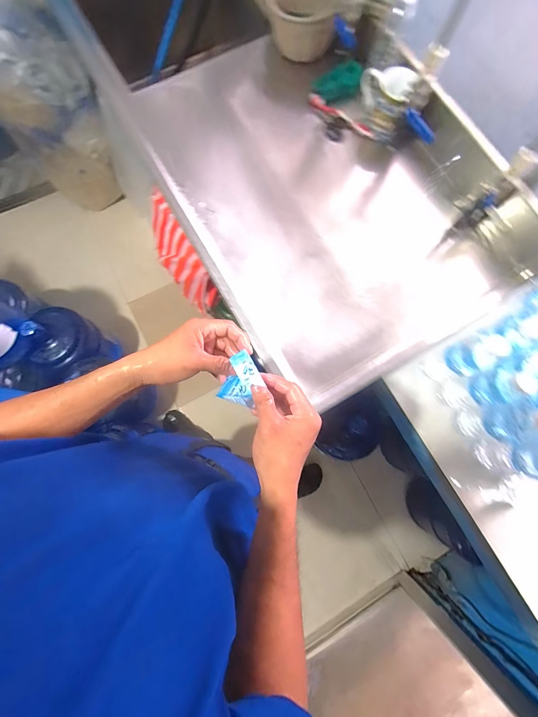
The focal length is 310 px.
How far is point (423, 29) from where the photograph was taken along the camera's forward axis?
61.3 centimetres

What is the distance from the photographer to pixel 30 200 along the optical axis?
4.939 ft

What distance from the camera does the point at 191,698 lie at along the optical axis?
6.65 inches

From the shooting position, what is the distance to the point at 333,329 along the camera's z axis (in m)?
0.68

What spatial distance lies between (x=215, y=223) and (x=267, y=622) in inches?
27.44

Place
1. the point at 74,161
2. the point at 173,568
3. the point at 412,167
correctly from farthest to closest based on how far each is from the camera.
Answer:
the point at 74,161 → the point at 412,167 → the point at 173,568

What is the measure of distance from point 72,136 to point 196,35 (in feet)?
1.90

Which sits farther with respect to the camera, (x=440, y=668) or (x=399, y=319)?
(x=440, y=668)

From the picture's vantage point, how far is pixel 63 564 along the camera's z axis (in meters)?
0.20

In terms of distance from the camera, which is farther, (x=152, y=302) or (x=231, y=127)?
(x=152, y=302)

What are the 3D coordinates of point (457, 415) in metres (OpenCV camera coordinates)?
(0.388, 0.118, 0.635)

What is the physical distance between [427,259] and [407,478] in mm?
1043

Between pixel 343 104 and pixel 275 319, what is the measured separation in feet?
1.80

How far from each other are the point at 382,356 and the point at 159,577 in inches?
21.77

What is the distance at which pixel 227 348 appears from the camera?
41.2 centimetres

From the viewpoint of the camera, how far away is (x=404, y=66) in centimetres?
62.2

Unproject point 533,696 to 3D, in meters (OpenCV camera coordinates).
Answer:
(0.670, 0.858, 0.783)

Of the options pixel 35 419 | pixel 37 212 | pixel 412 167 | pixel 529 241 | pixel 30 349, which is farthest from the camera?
pixel 37 212

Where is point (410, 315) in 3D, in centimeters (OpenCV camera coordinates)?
(31.5, -9.7, 68.6)

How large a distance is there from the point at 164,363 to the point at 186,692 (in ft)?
0.91

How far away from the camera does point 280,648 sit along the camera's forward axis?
0.962 ft

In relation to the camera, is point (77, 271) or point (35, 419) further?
point (77, 271)

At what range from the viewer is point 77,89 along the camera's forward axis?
1.04 metres
